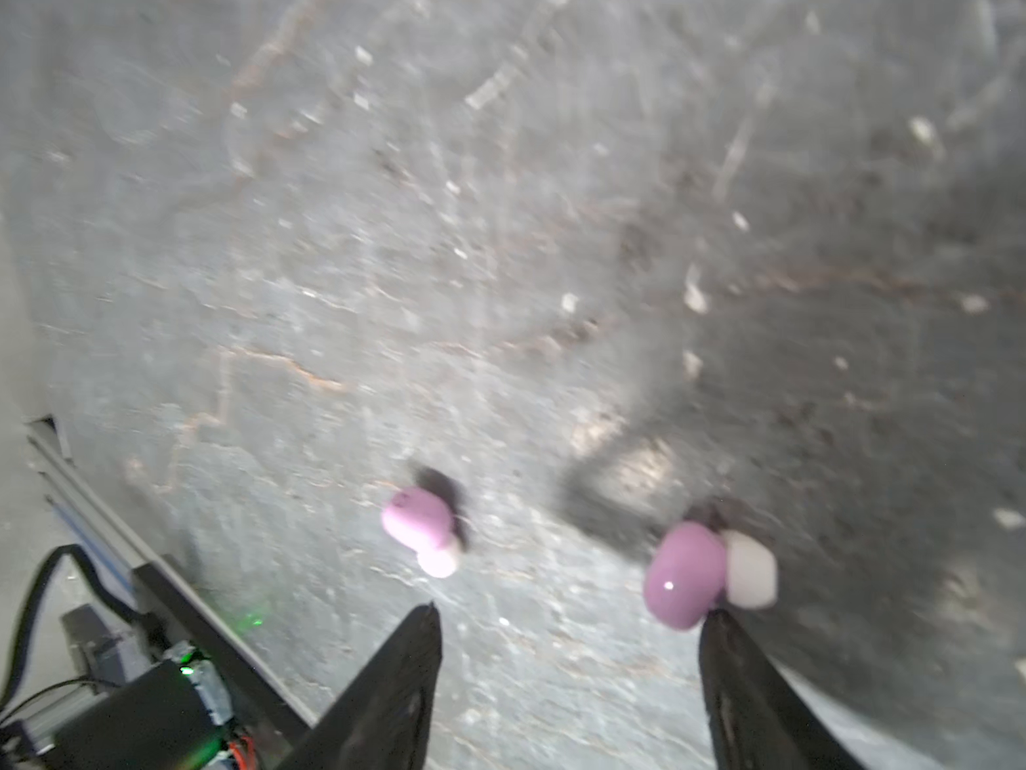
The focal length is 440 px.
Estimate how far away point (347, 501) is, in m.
0.17
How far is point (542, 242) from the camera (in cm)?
10.1
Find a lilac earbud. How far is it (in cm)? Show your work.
Location: (416, 516)
Edge pixels: (394, 495), (458, 560)
Size in pixels = √((458 - 394)² + (560 - 495)²) = 91 px
True size ≈ 2.7 cm
Distance from the camera = focal length · true size / size in pixels = 440 · 2.7 / 91 = 13.1 cm
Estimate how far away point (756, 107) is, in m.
0.07
